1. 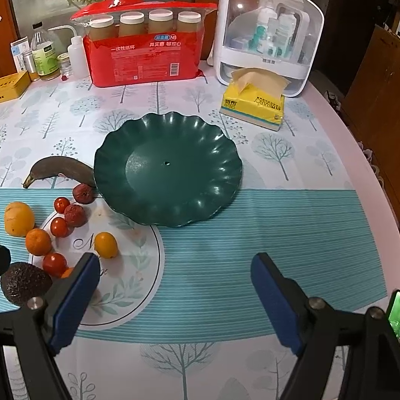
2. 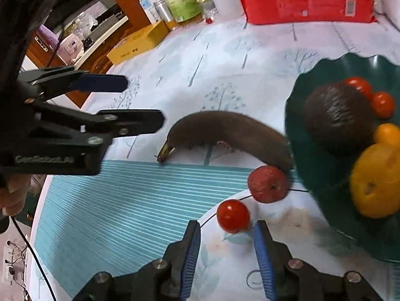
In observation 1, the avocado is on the left.
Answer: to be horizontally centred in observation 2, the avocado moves left.
